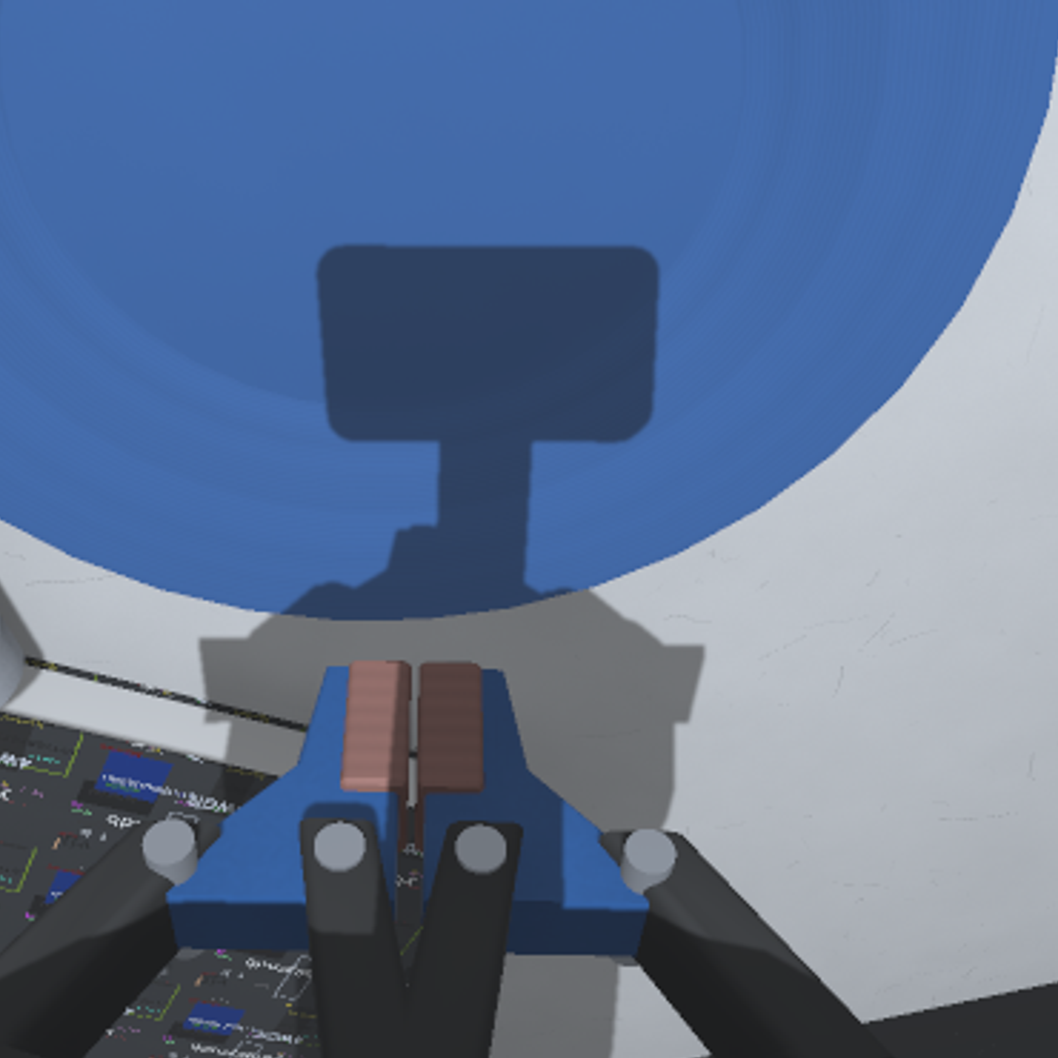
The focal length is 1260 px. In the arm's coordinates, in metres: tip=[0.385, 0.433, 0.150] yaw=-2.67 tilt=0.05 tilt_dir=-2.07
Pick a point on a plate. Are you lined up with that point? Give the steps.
Plate: pixel (358, 132)
Going straight down, the gripper lands at: (403, 171)
Error right in the image ~ -0.008 m
Error up in the image ~ 0.008 m
Image right, in the arm's axes = (cos(yaw), sin(yaw)) = (cos(-2.67), sin(-2.67)) = (-0.891, -0.454)
Image up, in the arm's axes = (-sin(yaw), cos(yaw)) = (0.454, -0.891)
Move = error right * image right + error up * image up = -0.008 * (-0.891, -0.454) + 0.008 * (0.454, -0.891) = (0.011, -0.003) m
Target = tip + move = (0.385, 0.433) + (0.011, -0.003) = (0.396, 0.430) m
Distance to move = sqrt(0.011**2 + (-0.003)**2) = 0.011 m
Lined up (within 0.02 m)? 0.011 < 0.02, so yes
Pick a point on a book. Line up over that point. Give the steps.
Book: pixel (32, 839)
Going straight down, the gripper lands at: (403, 171)
Error right in the image ~ -0.094 m
Error up in the image ~ -0.184 m
Image right, in the arm's axes = (cos(yaw), sin(yaw)) = (cos(-2.67), sin(-2.67)) = (-0.891, -0.454)
Image up, in the arm's axes = (-sin(yaw), cos(yaw)) = (0.454, -0.891)
Move = error right * image right + error up * image up = -0.094 * (-0.891, -0.454) + (-0.184) * (0.454, -0.891) = (0.000, 0.207) m
Target = tip + move = (0.385, 0.433) + (0.000, 0.207) = (0.385, 0.640) m
Distance to move = sqrt(0.000**2 + 0.207**2) = 0.207 m
Lined up before moving (within 0.02 m)? 0.207 >= 0.02, so no
